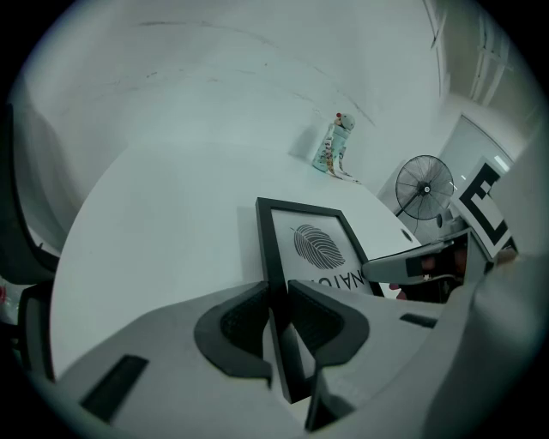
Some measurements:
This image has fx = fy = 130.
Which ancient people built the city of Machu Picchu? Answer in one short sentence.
The Inca built Machu Picchu.
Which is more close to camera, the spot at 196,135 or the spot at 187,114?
the spot at 187,114
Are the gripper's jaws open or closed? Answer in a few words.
Open, around the frame's edge.
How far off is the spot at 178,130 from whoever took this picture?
25.8 centimetres
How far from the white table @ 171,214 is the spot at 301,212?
16.8 centimetres
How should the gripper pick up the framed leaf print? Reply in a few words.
Gently, by its black edge.
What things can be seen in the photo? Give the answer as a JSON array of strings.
["white table", "black picture frame", "patterned light blue object", "fan", "black and white marker", "gripper"]
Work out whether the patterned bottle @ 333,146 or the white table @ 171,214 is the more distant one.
the patterned bottle
